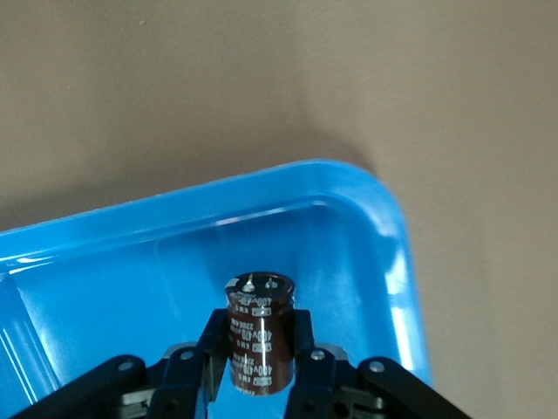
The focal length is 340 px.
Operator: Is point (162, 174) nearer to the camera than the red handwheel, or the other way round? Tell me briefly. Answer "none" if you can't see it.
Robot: none
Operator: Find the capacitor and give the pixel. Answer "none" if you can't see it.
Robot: (259, 334)
